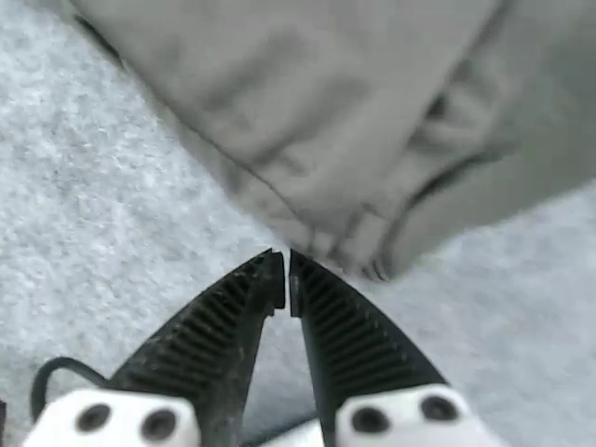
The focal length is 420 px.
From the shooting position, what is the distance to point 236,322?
0.103 m

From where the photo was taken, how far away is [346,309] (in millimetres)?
107

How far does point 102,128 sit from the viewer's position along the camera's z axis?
0.131m

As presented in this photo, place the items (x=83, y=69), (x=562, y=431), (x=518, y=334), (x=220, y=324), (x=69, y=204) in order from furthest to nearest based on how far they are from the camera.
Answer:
1. (x=562, y=431)
2. (x=518, y=334)
3. (x=69, y=204)
4. (x=83, y=69)
5. (x=220, y=324)

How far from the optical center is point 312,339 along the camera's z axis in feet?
0.330

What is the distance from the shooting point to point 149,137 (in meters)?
0.132

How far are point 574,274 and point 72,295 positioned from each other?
18.9 cm

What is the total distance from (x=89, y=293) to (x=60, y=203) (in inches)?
1.49

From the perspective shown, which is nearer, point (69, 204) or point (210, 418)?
point (210, 418)

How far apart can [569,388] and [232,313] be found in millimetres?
169

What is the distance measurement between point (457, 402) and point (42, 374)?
0.566 ft

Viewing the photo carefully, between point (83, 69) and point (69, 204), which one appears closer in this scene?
point (83, 69)

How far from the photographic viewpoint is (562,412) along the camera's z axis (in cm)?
19.5

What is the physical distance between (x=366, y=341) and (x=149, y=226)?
88 millimetres

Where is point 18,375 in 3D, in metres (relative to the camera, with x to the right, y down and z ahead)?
(-0.116, 0.067, 0.179)

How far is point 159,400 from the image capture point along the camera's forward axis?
3.04 inches

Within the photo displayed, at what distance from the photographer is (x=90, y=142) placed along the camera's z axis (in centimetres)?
13.3

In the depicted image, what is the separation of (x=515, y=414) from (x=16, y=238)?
22.1cm

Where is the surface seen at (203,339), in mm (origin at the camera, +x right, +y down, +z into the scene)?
(-20, 28, 97)

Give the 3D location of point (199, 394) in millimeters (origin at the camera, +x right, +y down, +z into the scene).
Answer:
(-18, 34, 82)

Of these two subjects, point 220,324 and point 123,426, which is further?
point 220,324

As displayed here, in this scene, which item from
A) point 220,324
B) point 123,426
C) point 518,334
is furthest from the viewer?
point 518,334

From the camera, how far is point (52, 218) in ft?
0.477
